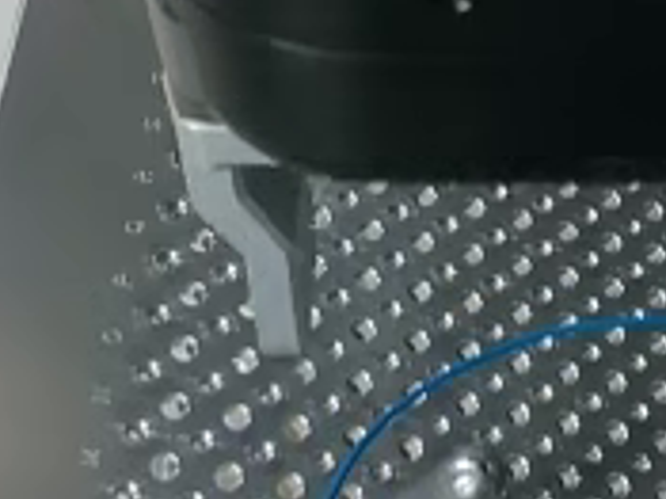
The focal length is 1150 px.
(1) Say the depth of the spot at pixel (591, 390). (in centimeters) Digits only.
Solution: 42
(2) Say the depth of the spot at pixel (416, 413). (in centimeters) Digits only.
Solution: 39
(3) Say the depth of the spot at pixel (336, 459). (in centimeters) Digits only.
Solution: 38
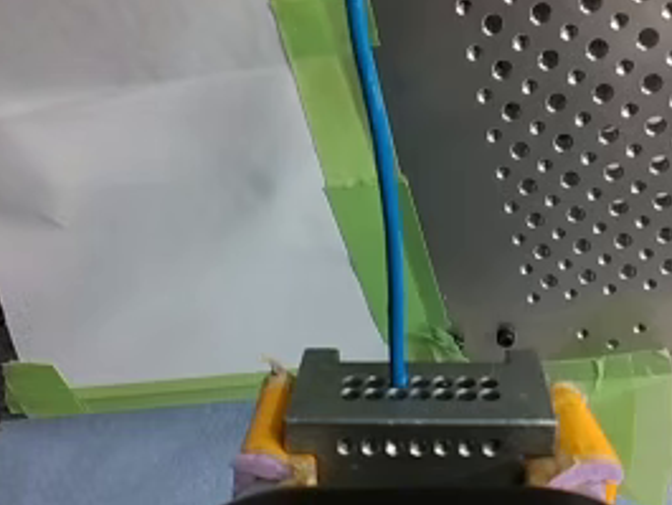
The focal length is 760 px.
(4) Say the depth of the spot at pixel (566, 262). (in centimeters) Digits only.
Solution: 39
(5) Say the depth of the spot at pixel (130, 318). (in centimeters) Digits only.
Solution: 49
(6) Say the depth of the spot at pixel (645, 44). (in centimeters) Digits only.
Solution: 31
